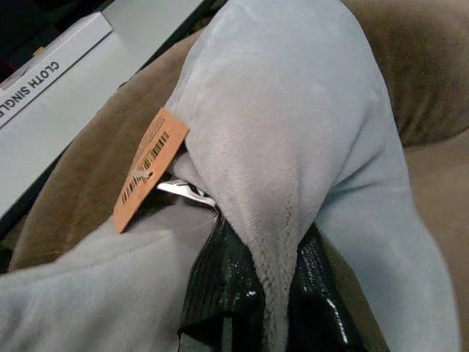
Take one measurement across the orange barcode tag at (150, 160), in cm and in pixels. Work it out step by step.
Actual size ≈ 5.1 cm
Endpoints: (114, 221), (176, 118)
Size in pixels = √((176 − 114)² + (221 − 118)²) = 120 px
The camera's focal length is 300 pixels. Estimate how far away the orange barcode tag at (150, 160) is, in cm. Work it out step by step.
Depth = focal length × actual size / size in pixels = 300 × 5.1 / 120 = 12.8 cm
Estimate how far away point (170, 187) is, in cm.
10.6
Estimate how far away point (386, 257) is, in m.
0.11
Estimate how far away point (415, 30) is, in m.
0.47
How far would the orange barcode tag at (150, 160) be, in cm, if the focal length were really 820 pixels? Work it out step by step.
Depth = focal length × actual size / size in pixels = 820 × 5.1 / 120 = 34.9 cm
